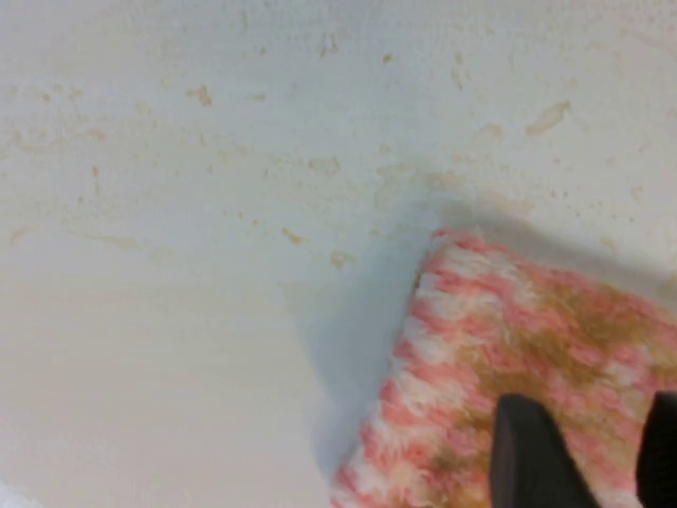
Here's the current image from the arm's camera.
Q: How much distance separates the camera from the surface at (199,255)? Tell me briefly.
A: About 26.4 centimetres.
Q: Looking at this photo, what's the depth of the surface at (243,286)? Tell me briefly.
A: Maybe 25.9 centimetres.
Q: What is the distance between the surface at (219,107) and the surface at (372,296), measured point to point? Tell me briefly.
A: Close to 10.2 centimetres.
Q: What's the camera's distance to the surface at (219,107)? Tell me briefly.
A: Around 26.6 centimetres.
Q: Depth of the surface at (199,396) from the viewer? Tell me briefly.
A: Estimated at 25.9 centimetres.
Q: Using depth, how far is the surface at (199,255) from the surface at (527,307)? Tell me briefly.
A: Roughly 13.0 centimetres in a straight line.
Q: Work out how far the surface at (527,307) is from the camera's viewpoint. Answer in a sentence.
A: The camera is 22.2 centimetres from the surface at (527,307).
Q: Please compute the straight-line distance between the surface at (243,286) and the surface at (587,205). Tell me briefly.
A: About 13.5 centimetres, straight-line.
